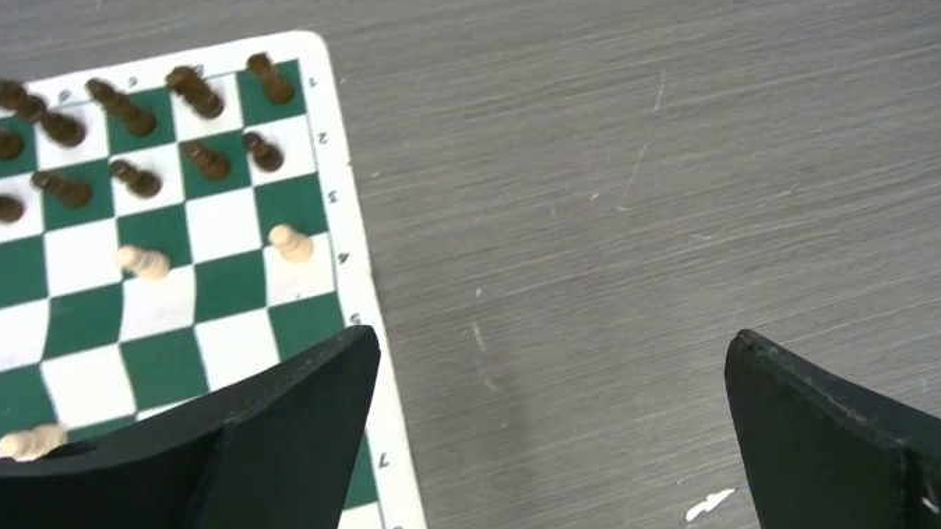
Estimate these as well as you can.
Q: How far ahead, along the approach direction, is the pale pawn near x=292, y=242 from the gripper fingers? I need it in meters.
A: approximately 0.13 m
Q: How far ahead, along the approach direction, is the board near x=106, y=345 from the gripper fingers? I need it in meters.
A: approximately 0.09 m
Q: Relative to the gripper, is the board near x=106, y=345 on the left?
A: yes
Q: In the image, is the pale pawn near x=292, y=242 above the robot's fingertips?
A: yes
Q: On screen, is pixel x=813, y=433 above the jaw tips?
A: no
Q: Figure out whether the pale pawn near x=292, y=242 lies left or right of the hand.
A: left
